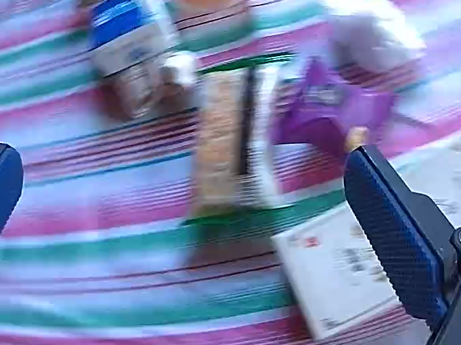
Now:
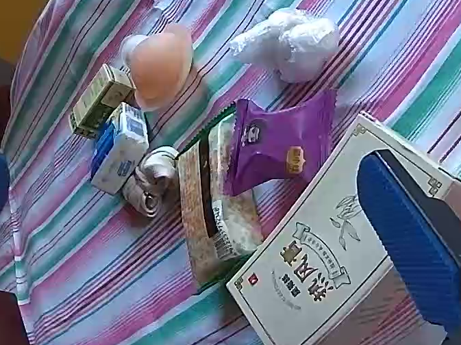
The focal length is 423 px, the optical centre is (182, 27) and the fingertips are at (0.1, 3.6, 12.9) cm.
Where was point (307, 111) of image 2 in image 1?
[380, 101]
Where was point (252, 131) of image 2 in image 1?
[331, 94]
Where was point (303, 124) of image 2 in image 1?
[372, 110]
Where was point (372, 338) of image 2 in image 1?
[359, 330]
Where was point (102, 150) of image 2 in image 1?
[116, 23]
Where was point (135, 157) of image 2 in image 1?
[153, 49]
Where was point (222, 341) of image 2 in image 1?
[183, 283]
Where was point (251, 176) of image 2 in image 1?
[304, 133]
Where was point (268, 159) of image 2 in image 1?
[333, 127]
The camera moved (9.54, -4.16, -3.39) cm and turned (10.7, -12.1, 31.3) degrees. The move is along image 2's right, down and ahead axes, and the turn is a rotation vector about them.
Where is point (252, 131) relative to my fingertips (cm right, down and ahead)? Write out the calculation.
Match in image 1: (331, 94)
Lens distortion: small
Without the rotation = (331, 94) rotated by (-10.7, 12.1, -31.3) degrees = (482, 58)
Parallax in x = 482 - 252 = 230 px
Pixels from centre = 482 - 182 = 300 px
Depth = (focal length * move right - pixels from centre * move ahead) / parallax = (423 * 9.54 - 300 * (-3.39)) / 230 = (4035.42 - (-1017)) / 230 = 5052.42 / 230 = 22.0 cm
Right of the camera ~ 3.8 cm
Down from the camera ~ 5.6 cm
From the fingertips = (right, down, depth) - fingertips = (3.8, 5.6, 22.0) - (0.1, 3.6, 12.9) = (3.7, 2.0, 9.1) cm
Would the fingertips close on that exact spot? no
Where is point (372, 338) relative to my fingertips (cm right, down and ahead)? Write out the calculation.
Match in image 1: (359, 330)
Lens distortion: too large to triangulate
Depth by eye ~ 13.6 cm
Right of the camera ~ 8.5 cm
Down from the camera ~ 14.0 cm
From the fingertips = (right, down, depth) - fingertips = (8.5, 14.0, 13.6) - (0.1, 3.6, 12.9) = (8.4, 10.4, 0.7) cm
Would the fingertips close on that exact spot? no
